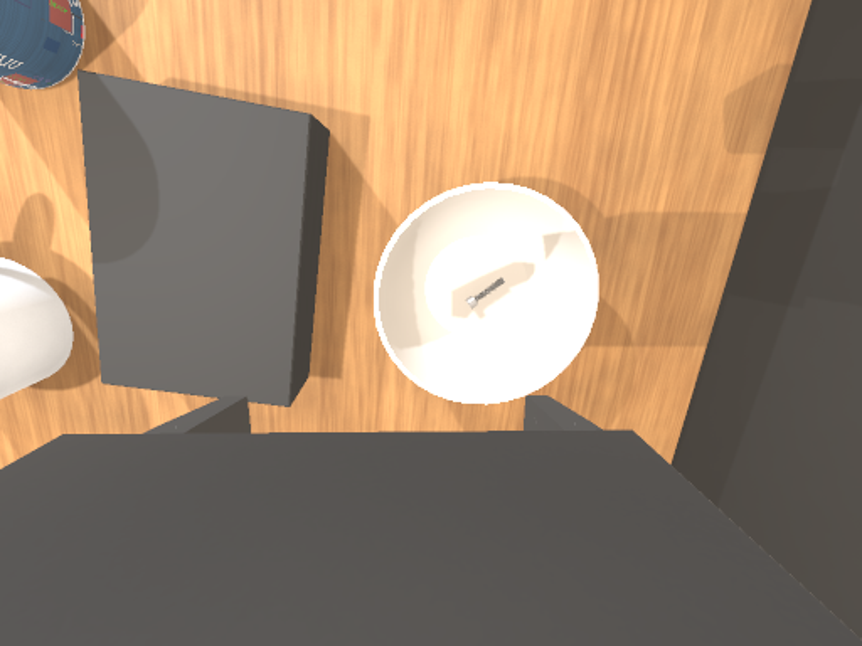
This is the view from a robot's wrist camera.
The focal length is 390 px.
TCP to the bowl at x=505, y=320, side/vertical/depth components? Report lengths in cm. right by 7.1 / up by 0.1 / forward by 14.0
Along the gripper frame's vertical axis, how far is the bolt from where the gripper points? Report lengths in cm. up by 2.1
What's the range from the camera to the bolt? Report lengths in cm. 25.6
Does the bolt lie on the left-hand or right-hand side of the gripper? right
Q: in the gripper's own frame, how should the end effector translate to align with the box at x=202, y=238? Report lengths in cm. left by 10.3 / up by 5.7
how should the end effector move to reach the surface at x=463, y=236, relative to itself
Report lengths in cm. right by 4.0 / up by 5.8 / forward by 13.4
